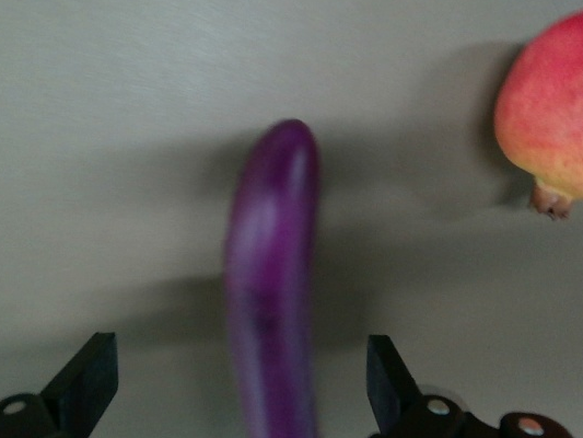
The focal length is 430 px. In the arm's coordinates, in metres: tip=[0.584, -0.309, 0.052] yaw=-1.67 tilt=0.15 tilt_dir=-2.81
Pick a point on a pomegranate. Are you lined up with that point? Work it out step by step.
Pomegranate: at (557, 98)
Spot straight below the gripper: (243, 312)
Gap right in the image ≈ 0.129 m
Gap up in the image ≈ 0.090 m
Image right, in the arm's axes = (cos(yaw), sin(yaw)) = (cos(-1.67), sin(-1.67)) = (-0.099, -0.995)
Image up, in the arm's axes = (-sin(yaw), cos(yaw)) = (0.995, -0.099)
Move = gap right · image right + gap up · image up = 0.129 · (-0.099, -0.995) + 0.090 · (0.995, -0.099) = (0.077, -0.137) m
New position = tip + move = (0.584, -0.309) + (0.077, -0.137) = (0.661, -0.446) m
Distance to move = √(0.077² + (-0.137)²) = 0.157 m
Lined up (within 0.02 m)? 0.157 ≥ 0.02, so no
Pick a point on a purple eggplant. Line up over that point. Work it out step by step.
Purple eggplant: at (272, 216)
Spot straight below the gripper: (243, 312)
Gap right in the image ≈ 0.014 m
Gap up in the image ≈ 0.043 m
Image right, in the arm's axes = (cos(yaw), sin(yaw)) = (cos(-1.67), sin(-1.67)) = (-0.099, -0.995)
Image up, in the arm's axes = (-sin(yaw), cos(yaw)) = (0.995, -0.099)
Move = gap right · image right + gap up · image up = 0.014 · (-0.099, -0.995) + 0.043 · (0.995, -0.099) = (0.041, -0.018) m
New position = tip + move = (0.584, -0.309) + (0.041, -0.018) = (0.625, -0.327) m
Distance to move = √(0.041² + (-0.018)²) = 0.045 m
Lined up already (within 0.02 m)? 0.045 ≥ 0.02, so no
